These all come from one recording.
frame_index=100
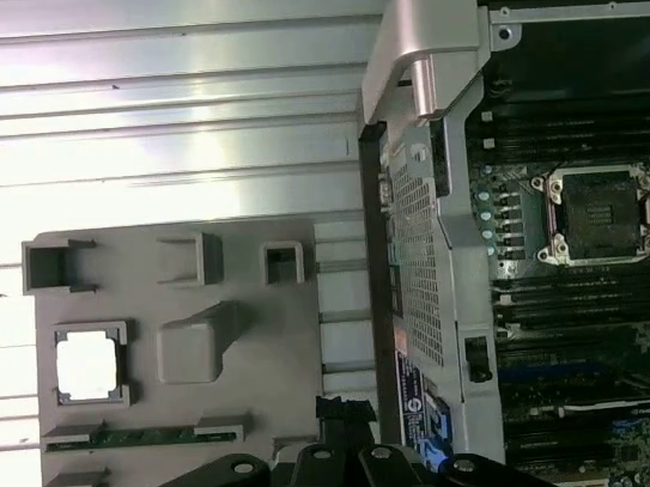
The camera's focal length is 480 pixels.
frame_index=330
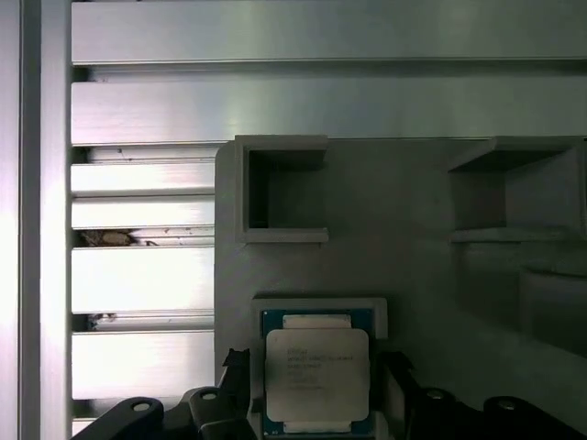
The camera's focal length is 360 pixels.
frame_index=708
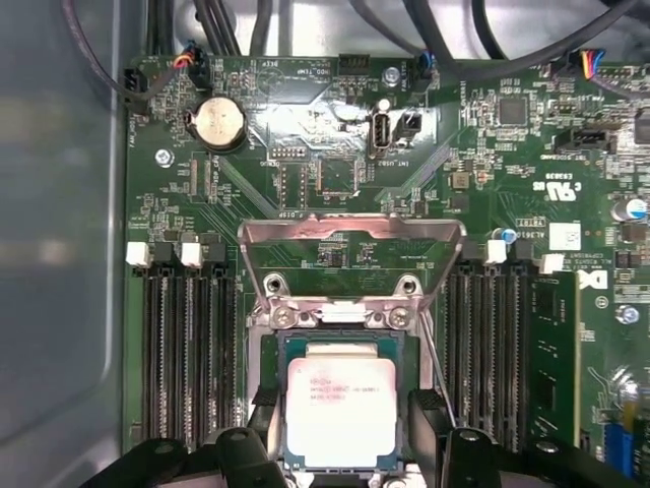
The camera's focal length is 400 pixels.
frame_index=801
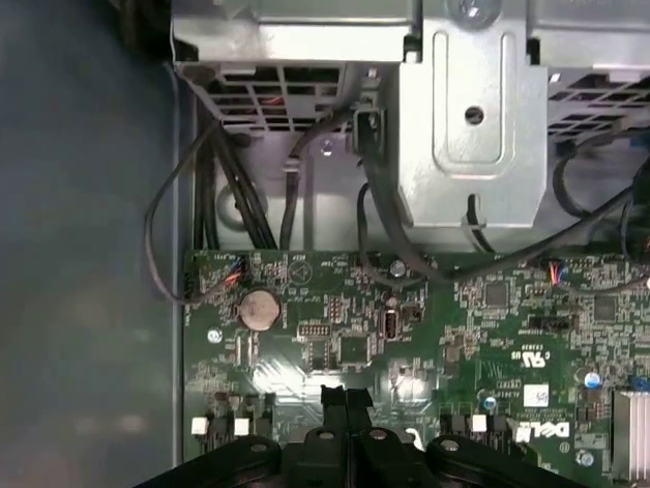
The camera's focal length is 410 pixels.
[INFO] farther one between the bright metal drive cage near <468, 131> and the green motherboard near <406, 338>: The green motherboard.
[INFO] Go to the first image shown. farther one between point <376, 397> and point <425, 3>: Point <376, 397>.
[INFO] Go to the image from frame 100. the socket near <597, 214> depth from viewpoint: 365 mm.
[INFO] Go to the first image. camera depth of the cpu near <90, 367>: 345 mm.
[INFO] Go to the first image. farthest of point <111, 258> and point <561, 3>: Point <111, 258>.
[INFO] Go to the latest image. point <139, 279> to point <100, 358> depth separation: 29 mm.
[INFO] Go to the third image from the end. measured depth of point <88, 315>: 172 mm.
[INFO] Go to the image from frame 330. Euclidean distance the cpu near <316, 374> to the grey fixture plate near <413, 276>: 62 mm.
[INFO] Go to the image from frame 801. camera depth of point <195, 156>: 228 mm.
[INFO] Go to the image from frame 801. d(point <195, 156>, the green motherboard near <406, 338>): 152 mm.
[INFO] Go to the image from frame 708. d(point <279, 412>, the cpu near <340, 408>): 36 mm.
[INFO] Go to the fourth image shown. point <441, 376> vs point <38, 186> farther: Point <441, 376>.
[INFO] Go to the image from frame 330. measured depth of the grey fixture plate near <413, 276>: 166 mm.
